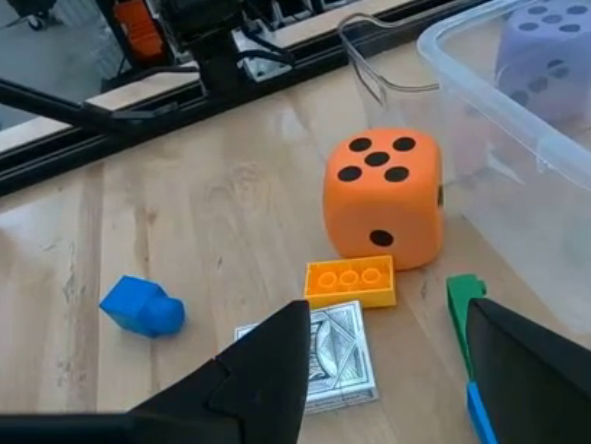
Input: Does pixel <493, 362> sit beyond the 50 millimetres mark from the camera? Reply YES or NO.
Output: YES
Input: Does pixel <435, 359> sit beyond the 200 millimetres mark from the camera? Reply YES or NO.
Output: YES
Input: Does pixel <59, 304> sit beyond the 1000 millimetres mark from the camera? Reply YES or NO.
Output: NO
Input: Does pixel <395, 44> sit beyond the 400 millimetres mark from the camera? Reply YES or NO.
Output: YES
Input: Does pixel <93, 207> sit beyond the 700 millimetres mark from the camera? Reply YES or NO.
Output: NO
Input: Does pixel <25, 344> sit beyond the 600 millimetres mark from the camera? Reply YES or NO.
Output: NO
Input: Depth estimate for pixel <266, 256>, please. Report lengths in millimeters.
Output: 403 millimetres
